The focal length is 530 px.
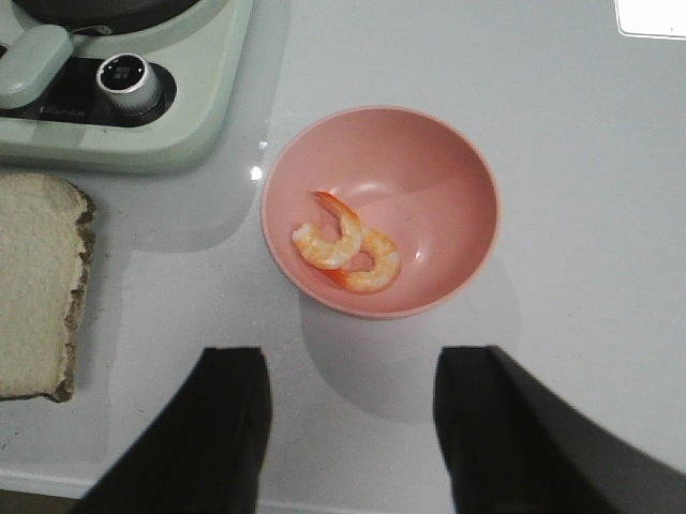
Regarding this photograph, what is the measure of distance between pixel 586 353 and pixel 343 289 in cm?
15.1

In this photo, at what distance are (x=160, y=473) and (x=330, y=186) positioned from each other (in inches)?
11.06

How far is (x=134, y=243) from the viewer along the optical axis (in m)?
0.362

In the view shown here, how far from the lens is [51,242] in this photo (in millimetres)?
320

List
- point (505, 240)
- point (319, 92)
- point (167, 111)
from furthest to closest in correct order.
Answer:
point (319, 92)
point (505, 240)
point (167, 111)

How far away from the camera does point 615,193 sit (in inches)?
14.22

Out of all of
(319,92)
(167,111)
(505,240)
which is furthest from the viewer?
(319,92)

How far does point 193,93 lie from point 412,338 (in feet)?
0.677

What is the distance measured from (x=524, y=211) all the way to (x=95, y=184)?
30.1 centimetres

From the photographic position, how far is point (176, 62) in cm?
34.6

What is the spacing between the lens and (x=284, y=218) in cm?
32.2

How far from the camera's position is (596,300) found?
33.2 centimetres

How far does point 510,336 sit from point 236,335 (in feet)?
0.559

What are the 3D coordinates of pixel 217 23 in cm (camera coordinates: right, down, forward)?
(-8.3, -14.9, 35.8)

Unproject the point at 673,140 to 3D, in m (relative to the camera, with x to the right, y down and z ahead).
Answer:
(0.236, -0.073, 0.376)

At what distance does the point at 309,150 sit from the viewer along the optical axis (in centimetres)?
32.6

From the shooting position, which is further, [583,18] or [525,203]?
[583,18]

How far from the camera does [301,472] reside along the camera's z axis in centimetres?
30.0

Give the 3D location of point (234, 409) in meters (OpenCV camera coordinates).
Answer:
(-0.018, 0.028, 0.090)

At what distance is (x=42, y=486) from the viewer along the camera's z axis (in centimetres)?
30.5

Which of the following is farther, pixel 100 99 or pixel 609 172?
pixel 609 172

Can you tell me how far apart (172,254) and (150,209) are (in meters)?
0.039
